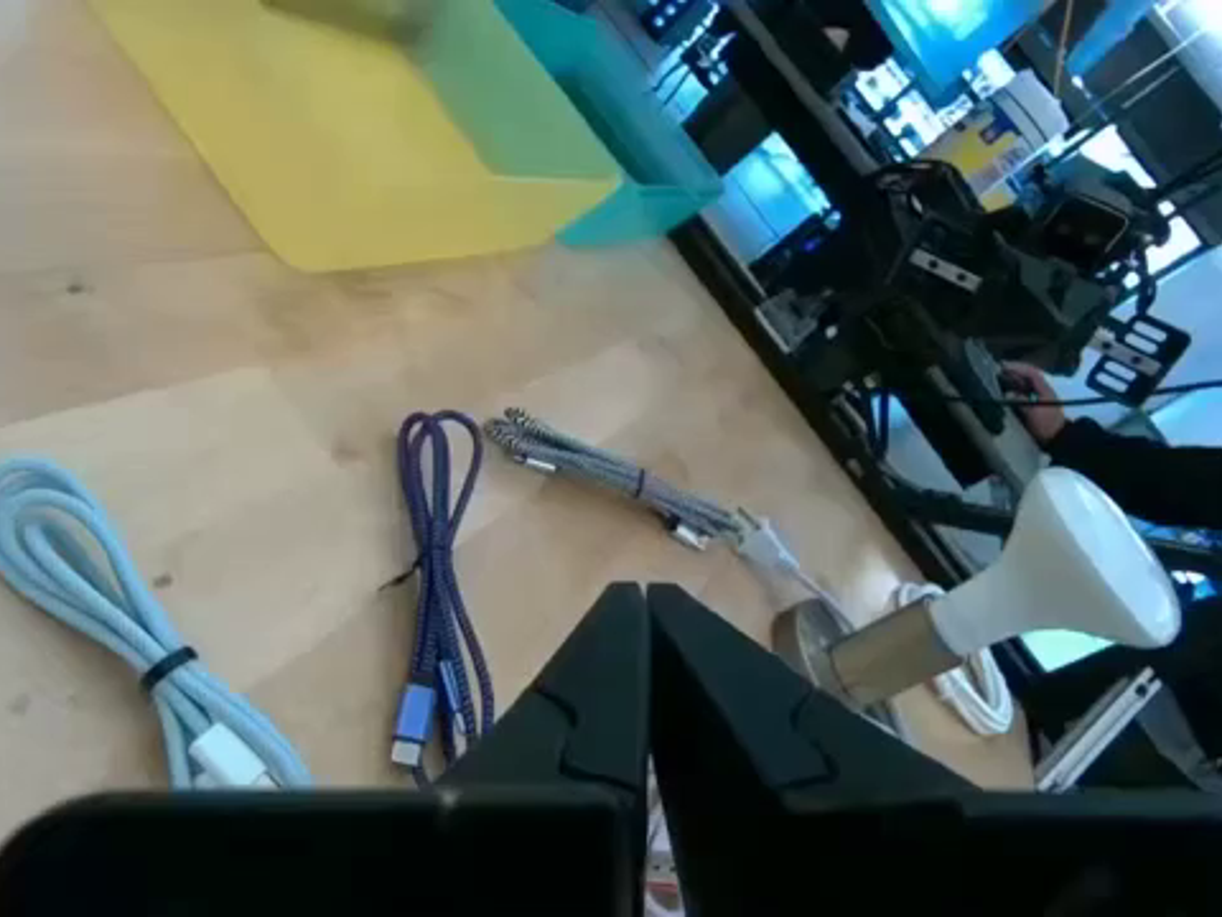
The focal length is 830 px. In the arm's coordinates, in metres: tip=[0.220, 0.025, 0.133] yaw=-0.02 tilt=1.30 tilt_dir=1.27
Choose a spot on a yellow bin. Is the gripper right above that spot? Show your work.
Yellow bin: at (398, 151)
Where the gripper would land: (145, 902)
Offset right in the image ≈ -0.012 m (measured in the arm's xy plane; from this camera angle, the point appears right of the landing spot)
Offset up in the image ≈ 0.391 m
Image right, in the arm's axes = (cos(yaw), sin(yaw)) = (cos(-0.02), sin(-0.02)) = (1.000, -0.020)
Image up, in the arm's axes = (-sin(yaw), cos(yaw)) = (0.020, 1.000)
Move = offset right · image right + offset up · image up = -0.012 · (1.000, -0.020) + 0.391 · (0.020, 1.000) = (-0.004, 0.391) m
Goal = tip + move = (0.220, 0.025) + (-0.004, 0.391) = (0.216, 0.416) m
Distance to move = √((-0.004)² + 0.391²) = 0.391 m
Lined up (within 0.02 m)? 0.391 ≥ 0.02, so no
